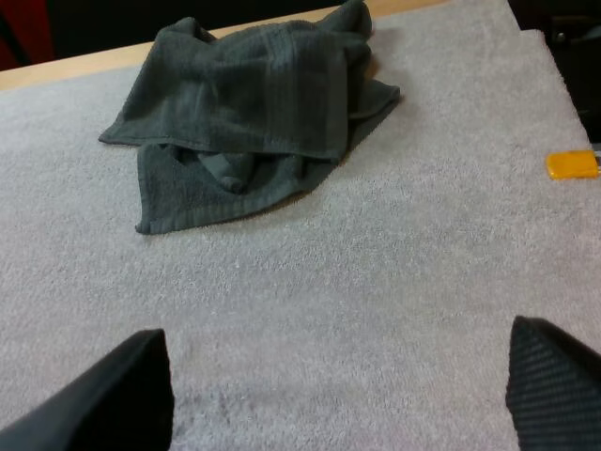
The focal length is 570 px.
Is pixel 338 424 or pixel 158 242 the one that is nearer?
pixel 338 424

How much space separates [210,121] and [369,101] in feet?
0.480

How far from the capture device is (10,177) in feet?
1.961

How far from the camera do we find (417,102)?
0.530 metres

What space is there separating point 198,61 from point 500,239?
310 millimetres

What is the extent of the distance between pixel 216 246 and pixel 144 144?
15.8 cm

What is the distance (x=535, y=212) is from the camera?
0.415 meters

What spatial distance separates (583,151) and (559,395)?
40.1 centimetres

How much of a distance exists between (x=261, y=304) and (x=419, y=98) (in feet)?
0.837

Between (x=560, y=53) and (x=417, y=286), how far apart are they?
1.087 ft

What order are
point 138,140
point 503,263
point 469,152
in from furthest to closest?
point 138,140, point 469,152, point 503,263

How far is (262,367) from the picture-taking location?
37.8 centimetres

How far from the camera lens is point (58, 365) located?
1.370ft

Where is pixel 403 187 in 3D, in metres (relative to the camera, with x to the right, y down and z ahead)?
(0.077, -0.038, 0.462)

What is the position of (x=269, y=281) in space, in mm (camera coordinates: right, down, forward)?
(-28, 35, 426)

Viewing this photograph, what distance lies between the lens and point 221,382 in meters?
0.377

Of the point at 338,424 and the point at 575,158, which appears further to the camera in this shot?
the point at 575,158

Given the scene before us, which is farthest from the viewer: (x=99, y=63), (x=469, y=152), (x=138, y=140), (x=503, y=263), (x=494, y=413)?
(x=99, y=63)

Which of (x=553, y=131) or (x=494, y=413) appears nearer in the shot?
(x=494, y=413)

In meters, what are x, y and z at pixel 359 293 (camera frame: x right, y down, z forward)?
(0.036, 0.042, 0.401)

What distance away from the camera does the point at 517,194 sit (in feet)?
1.412

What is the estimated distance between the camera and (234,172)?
490mm

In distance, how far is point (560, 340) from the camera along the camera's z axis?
0.308 ft
